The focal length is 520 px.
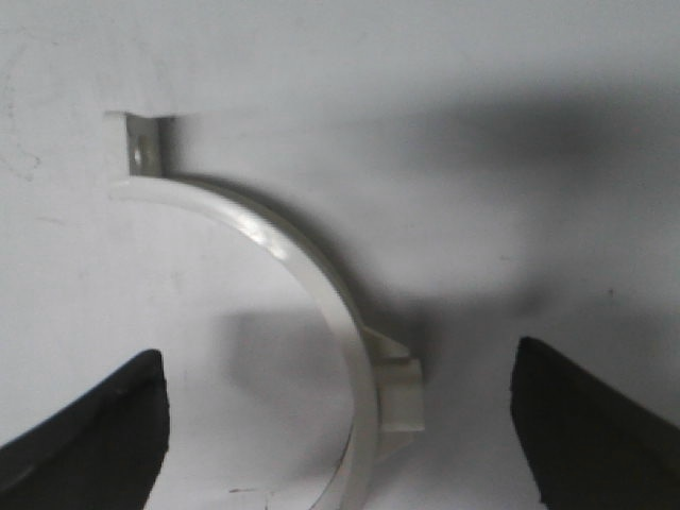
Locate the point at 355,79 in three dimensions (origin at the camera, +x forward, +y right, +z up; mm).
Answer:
(143, 5, 45)

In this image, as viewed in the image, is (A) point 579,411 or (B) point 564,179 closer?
(A) point 579,411

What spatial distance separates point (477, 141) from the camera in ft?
0.47

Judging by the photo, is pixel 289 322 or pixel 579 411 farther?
pixel 289 322

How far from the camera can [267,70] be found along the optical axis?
0.14 meters

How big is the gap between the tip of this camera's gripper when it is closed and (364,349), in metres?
0.02

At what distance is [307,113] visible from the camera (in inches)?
5.67

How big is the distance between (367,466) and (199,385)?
2.11 inches

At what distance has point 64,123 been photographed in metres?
0.15

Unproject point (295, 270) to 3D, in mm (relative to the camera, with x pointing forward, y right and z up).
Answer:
(129, -10, -7)

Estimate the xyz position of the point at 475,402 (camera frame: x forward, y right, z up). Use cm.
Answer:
(15.0, 4.0, -4.6)

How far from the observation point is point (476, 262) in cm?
14.7

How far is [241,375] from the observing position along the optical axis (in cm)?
15.2

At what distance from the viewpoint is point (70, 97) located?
146mm

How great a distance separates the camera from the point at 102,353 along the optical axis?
15.3 cm

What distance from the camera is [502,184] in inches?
5.69

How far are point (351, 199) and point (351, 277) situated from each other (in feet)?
0.07

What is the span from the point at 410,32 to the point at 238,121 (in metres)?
0.05

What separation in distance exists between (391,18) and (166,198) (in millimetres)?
76

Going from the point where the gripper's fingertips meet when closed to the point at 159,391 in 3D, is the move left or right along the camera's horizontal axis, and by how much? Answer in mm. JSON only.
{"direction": "left", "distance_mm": 39}

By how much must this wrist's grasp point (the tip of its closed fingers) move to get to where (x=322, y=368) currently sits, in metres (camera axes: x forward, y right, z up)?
(0.034, -0.007, -0.004)

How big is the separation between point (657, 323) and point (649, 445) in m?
0.09

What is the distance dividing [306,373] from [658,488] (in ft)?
0.32

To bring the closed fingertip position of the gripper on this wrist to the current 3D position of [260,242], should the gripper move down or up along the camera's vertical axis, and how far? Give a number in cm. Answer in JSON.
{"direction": "up", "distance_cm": 3.2}
